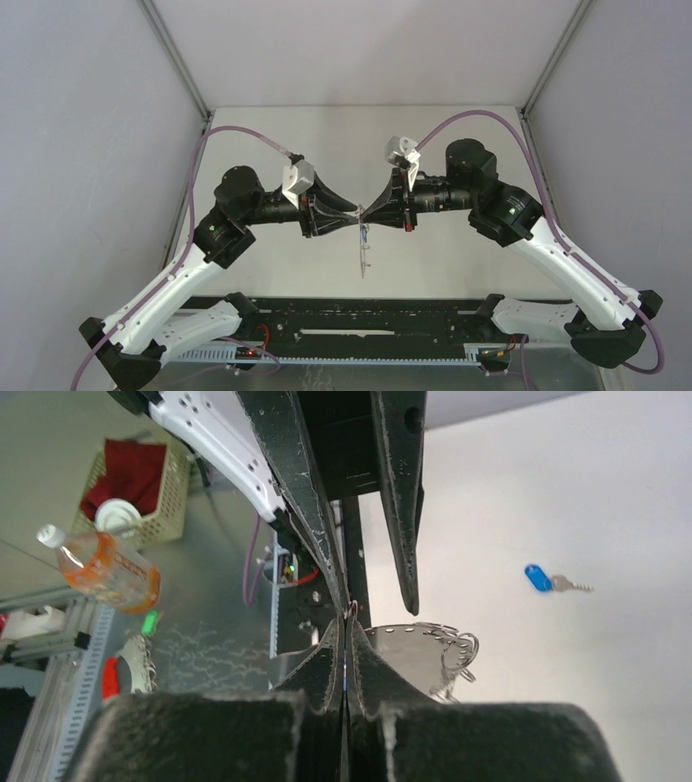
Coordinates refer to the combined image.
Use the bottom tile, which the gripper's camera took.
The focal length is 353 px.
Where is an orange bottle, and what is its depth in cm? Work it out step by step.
Pixel: (106, 565)
Opposite edges: (84, 593), (113, 536)
Apparent size = sqrt((113 - 84)**2 + (593 - 536)**2) = 64 px
Real size ~ 10.1 cm
Distance = focal length * real size / apparent size = 353 * 10.1 / 64 = 55.7 cm
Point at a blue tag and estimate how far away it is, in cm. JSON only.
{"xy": [538, 578], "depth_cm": 50.4}
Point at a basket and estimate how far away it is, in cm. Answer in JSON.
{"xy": [139, 481], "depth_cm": 76.5}
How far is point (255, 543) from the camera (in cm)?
67.2
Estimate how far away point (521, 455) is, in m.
0.62
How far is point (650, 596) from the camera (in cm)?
46.3
